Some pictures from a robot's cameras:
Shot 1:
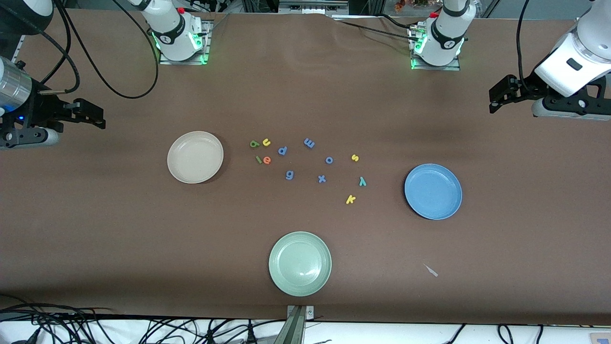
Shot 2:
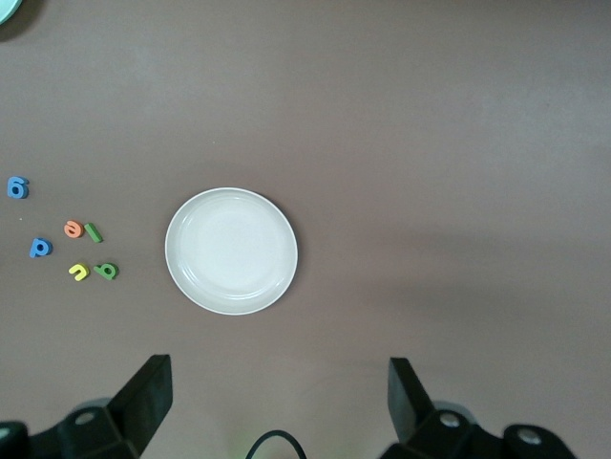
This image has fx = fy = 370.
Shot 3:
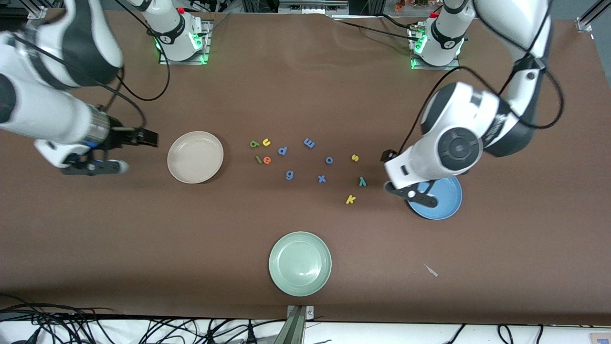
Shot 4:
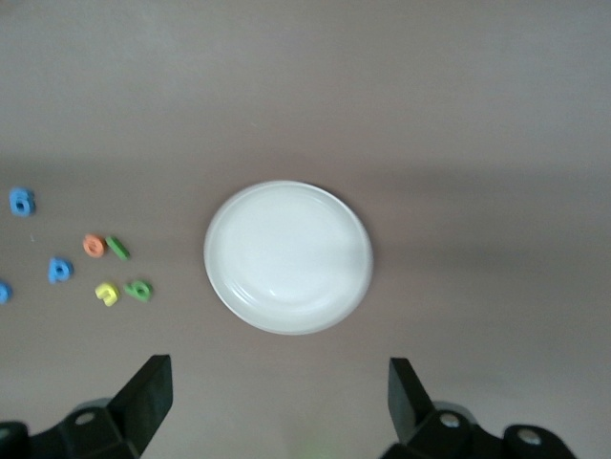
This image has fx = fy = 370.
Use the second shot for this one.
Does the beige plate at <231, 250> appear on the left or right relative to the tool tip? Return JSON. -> {"answer": "left"}
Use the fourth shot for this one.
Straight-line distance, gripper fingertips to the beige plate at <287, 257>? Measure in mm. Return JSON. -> {"answer_mm": 306}
